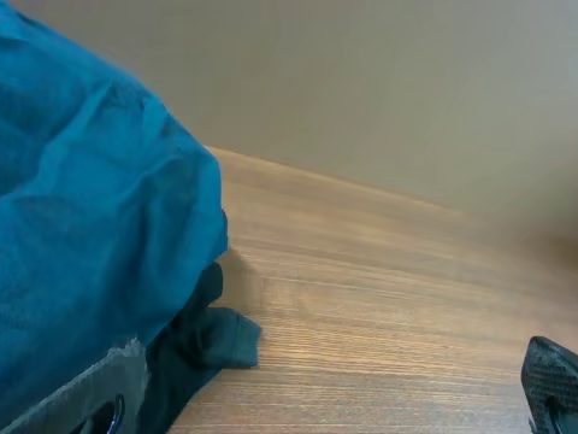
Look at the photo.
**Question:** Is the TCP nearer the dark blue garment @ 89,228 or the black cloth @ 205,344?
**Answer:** The dark blue garment.

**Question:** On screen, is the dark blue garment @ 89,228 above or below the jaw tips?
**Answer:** Above.

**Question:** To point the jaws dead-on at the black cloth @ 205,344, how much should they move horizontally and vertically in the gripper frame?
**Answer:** Left by 0.092 m, down by 0.126 m.

